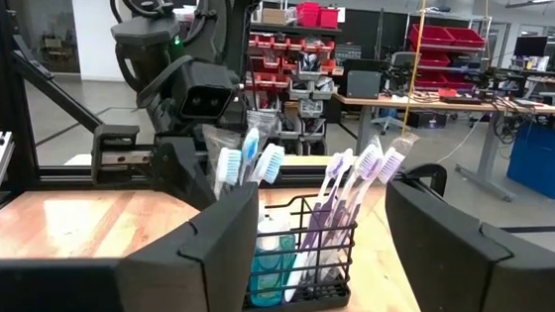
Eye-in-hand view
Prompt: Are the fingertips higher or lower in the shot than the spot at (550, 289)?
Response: higher

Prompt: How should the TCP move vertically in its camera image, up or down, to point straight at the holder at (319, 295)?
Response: down

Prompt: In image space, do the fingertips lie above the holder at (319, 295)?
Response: yes

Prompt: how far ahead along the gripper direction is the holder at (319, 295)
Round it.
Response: 0.17 m

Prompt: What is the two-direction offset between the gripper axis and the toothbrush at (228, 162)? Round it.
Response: 0.06 m left, then 0.06 m down

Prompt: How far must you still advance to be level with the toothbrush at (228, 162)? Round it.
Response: 0.14 m

